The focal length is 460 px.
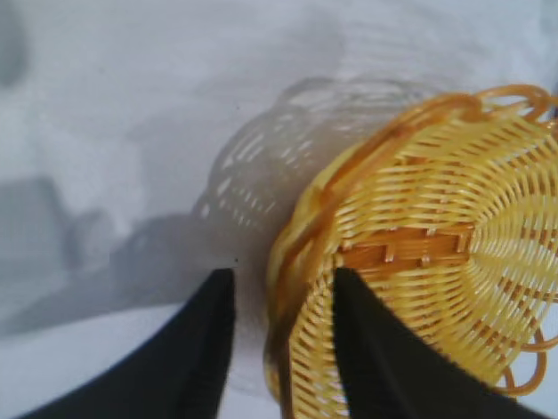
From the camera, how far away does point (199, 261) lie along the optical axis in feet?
0.457

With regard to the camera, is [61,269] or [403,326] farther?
[61,269]

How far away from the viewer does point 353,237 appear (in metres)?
0.159

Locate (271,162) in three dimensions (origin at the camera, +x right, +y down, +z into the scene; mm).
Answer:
(-2, -15, 148)

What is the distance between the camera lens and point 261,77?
13.9 centimetres

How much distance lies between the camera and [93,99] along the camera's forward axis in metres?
0.112

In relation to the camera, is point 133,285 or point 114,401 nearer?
point 114,401

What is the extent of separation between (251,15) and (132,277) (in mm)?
82

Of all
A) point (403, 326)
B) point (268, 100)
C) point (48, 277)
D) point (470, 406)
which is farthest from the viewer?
point (268, 100)

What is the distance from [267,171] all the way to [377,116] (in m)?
0.053

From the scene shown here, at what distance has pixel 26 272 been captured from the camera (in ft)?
0.366

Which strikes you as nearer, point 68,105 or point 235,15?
point 68,105

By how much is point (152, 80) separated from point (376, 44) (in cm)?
8.5

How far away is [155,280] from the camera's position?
0.433ft

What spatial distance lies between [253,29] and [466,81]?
11.2 centimetres

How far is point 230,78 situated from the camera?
133 millimetres

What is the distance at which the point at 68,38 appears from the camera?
0.107m

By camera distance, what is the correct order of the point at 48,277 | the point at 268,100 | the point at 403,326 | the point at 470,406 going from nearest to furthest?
the point at 470,406, the point at 403,326, the point at 48,277, the point at 268,100

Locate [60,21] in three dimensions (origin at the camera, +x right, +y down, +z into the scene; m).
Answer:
(-0.049, -0.043, 0.105)

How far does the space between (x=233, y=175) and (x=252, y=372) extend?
70mm

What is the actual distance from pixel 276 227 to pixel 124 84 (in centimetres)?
6.6

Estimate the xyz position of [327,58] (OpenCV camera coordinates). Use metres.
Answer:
(0.016, -0.051, 0.153)

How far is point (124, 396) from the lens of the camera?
0.225 feet
